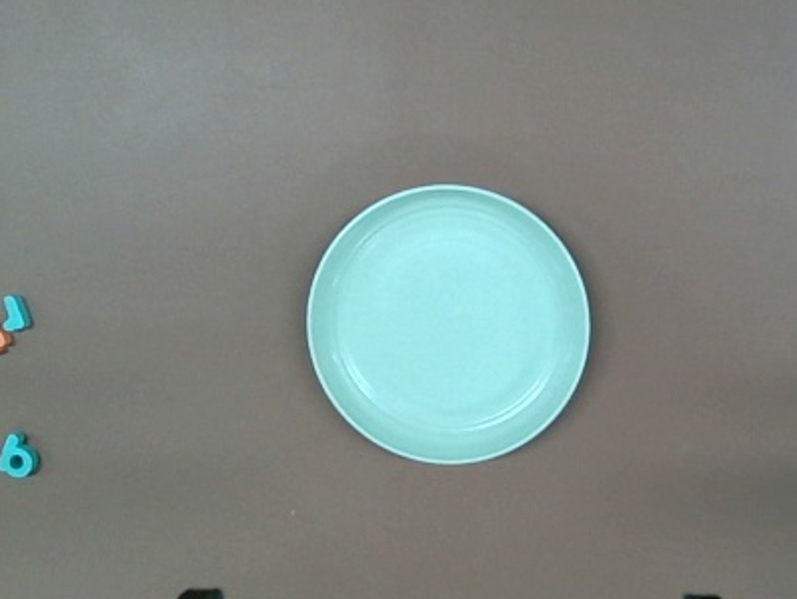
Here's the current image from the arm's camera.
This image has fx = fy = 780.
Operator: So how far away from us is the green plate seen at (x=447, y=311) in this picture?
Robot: ~56.3 centimeters
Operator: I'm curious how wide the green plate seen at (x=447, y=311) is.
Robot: ~19.8 centimeters
